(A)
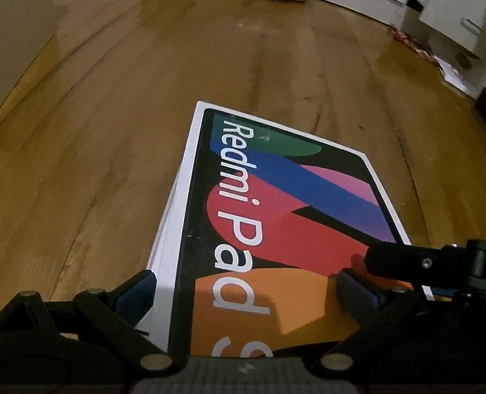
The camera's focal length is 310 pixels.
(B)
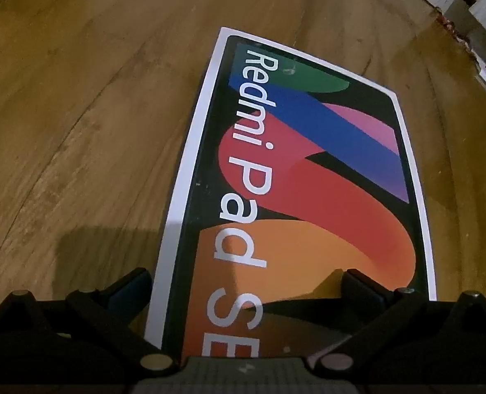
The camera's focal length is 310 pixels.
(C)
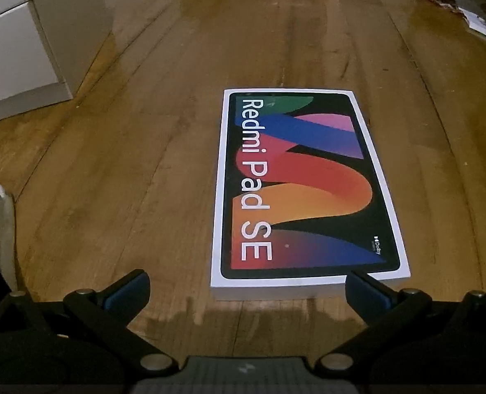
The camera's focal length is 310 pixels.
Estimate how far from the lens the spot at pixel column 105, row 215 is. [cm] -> approx. 31.4 centimetres
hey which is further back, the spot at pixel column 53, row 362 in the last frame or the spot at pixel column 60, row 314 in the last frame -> the spot at pixel column 60, row 314 in the last frame
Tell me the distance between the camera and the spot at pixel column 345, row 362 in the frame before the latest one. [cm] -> approx. 5.8 centimetres
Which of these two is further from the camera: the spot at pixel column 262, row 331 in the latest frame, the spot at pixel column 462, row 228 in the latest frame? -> the spot at pixel column 462, row 228 in the latest frame
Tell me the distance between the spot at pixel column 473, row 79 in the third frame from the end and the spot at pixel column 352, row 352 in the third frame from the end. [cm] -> approx. 126.6 centimetres
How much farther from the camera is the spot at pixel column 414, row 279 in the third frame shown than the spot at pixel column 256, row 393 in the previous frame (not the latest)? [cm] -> 19.8 centimetres
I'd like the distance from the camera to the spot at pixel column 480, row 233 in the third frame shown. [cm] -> approx. 27.4 centimetres
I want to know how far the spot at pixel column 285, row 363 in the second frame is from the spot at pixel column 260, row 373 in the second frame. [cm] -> approx. 0.8 centimetres
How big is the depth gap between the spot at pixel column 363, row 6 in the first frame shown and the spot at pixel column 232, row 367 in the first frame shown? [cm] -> approx. 85.6 centimetres
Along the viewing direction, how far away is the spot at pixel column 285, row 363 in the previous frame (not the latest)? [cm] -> approx. 6.1 centimetres
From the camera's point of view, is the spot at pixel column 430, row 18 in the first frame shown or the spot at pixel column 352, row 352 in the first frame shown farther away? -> the spot at pixel column 430, row 18 in the first frame shown
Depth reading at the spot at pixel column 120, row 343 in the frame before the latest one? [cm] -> approx. 6.5 centimetres
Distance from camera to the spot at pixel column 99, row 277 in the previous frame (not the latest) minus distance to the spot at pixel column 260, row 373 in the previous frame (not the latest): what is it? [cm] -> approx. 9.6 centimetres
